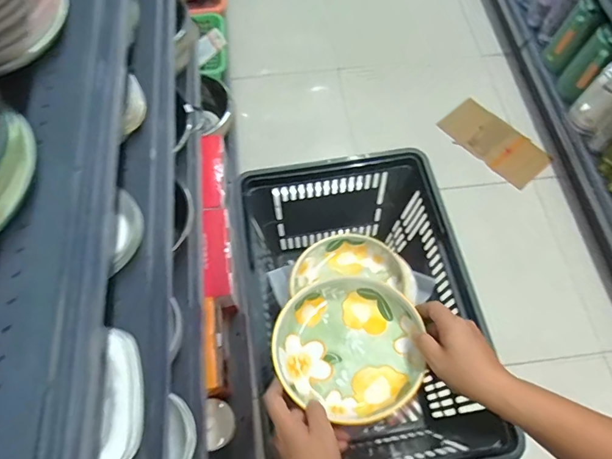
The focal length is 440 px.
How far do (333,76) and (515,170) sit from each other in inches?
50.69

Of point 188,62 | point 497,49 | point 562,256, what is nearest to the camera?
point 188,62

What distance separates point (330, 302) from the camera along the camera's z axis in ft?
1.813

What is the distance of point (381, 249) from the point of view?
685mm

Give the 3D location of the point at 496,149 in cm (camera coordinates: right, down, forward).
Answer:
(69.0, -29.0, 158.6)

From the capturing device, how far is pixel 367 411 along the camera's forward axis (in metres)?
0.475

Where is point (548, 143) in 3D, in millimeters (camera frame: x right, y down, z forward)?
(819, -291, 1480)

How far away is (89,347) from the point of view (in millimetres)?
407

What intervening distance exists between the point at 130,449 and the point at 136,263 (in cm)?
25.3

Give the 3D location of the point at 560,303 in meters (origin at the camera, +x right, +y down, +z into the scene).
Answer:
(0.769, 0.222, 1.327)

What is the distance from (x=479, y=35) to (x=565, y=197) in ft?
2.754

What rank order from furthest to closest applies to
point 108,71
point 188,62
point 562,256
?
point 562,256 > point 188,62 > point 108,71

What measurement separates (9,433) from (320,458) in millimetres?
257

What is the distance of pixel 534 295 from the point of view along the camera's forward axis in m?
1.376

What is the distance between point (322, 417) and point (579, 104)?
4.357ft

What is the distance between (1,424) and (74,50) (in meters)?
0.404

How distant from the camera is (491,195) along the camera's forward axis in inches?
58.60

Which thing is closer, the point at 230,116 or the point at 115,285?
the point at 115,285

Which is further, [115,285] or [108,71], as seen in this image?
[115,285]

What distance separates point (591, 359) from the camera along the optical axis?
1232mm

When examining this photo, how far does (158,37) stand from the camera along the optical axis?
2.781 feet

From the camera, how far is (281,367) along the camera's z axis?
1.610 feet

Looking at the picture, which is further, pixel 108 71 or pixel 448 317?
pixel 108 71
